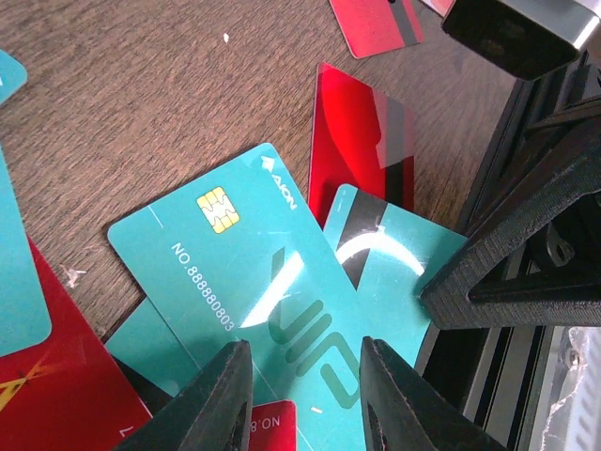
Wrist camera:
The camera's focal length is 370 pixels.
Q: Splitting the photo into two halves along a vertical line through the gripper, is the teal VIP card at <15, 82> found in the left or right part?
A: left
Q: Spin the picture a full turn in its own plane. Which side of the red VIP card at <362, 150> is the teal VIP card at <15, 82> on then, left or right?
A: left
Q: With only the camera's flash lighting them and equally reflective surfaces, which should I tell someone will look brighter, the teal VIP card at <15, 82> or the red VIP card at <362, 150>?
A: the teal VIP card
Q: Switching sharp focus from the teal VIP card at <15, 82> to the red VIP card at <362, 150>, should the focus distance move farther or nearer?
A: farther
